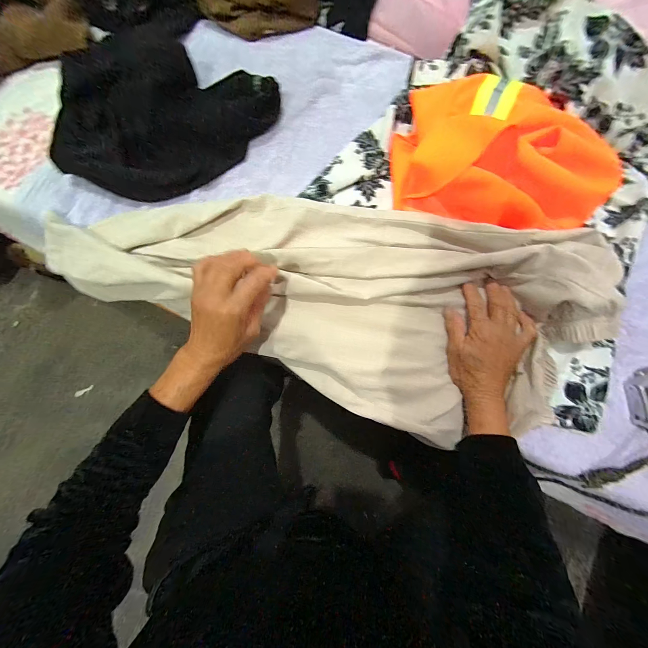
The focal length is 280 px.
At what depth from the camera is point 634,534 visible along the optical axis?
49.6 centimetres

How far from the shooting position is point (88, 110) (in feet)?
1.213

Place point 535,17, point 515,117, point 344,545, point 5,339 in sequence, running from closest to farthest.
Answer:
point 515,117 < point 535,17 < point 344,545 < point 5,339

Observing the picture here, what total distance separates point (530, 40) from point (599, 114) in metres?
0.155

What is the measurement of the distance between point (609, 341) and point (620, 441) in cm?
13.1

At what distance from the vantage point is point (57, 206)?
416mm

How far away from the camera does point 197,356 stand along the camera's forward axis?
0.311 m

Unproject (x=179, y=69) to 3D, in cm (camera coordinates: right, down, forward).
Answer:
(-21.8, -38.5, 41.6)

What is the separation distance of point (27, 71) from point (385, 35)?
24.14 inches

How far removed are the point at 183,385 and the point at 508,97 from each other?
0.552 m

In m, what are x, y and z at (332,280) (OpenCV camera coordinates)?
(0.011, -0.060, 0.375)

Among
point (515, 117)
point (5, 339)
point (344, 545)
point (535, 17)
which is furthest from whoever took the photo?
point (5, 339)

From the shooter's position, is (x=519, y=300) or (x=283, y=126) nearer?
(x=519, y=300)

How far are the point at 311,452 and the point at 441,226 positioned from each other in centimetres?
73.5

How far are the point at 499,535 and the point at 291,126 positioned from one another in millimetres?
990

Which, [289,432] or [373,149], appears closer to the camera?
[373,149]

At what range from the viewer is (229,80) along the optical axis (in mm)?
398

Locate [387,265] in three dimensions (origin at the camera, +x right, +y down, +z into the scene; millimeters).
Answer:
(86, -80, 376)

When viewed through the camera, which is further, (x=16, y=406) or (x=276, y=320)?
(x=16, y=406)

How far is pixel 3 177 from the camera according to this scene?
42.5 centimetres

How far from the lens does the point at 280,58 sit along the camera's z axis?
1.540ft

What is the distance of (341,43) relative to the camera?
48.9 cm

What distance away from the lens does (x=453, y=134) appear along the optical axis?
32.9 cm
